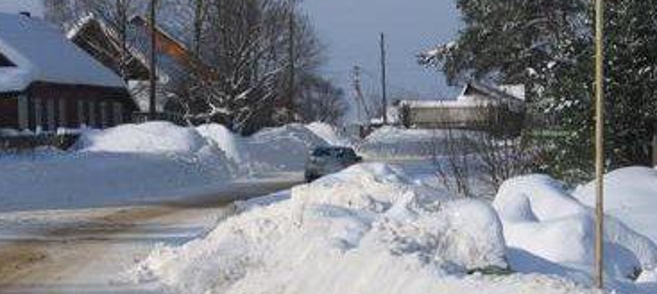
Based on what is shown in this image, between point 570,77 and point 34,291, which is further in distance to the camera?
point 570,77

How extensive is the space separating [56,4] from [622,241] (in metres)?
53.6

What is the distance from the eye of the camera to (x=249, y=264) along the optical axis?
11268 mm

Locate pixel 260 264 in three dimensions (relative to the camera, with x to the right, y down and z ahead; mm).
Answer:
(-580, 1002, 10785)

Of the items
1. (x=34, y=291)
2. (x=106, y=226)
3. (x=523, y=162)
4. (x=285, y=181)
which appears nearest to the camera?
(x=34, y=291)

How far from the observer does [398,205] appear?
1095 centimetres

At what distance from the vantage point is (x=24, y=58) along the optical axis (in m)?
52.3

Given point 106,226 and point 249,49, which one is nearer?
point 106,226

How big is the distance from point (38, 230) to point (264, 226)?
816 cm

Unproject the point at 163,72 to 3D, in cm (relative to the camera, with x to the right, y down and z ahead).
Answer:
(-865, -391, 6645)

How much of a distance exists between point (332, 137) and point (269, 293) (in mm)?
57043

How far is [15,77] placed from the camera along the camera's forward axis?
5131 centimetres

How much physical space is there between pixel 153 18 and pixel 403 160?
457 inches

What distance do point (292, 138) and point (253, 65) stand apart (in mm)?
3860

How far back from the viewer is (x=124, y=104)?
6156 cm

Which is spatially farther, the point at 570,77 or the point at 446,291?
the point at 570,77

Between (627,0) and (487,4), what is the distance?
25281 millimetres

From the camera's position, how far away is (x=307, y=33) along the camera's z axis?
6641 cm

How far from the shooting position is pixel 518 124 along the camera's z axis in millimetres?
26145

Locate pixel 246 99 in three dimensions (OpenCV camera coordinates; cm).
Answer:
(-360, -208, 5515)

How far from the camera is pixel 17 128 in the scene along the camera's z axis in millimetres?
51655

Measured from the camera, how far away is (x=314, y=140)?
59.1m

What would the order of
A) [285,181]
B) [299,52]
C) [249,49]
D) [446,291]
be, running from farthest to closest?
[299,52] → [249,49] → [285,181] → [446,291]
